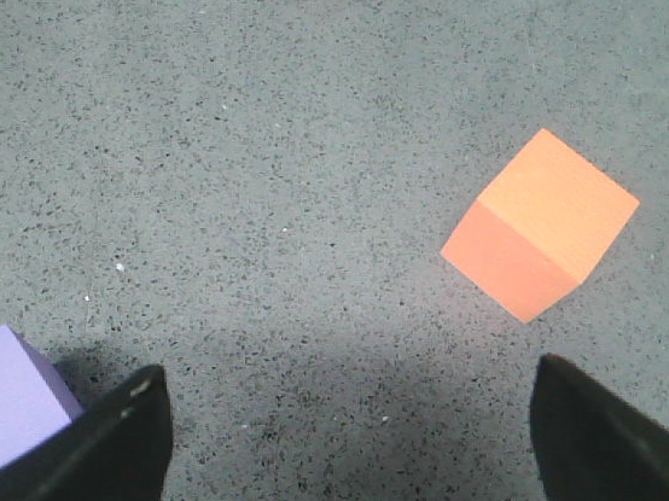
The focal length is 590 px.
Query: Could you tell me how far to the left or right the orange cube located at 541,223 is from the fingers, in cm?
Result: right: 8.4
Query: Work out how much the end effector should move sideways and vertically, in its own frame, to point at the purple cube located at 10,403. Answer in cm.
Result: left: 12.1, then down: 5.4
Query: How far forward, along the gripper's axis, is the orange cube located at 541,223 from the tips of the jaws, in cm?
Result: 16.3
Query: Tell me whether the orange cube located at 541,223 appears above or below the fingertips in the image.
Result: above
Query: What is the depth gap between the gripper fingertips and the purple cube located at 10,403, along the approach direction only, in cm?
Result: 7.5
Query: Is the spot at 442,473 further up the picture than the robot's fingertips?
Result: no
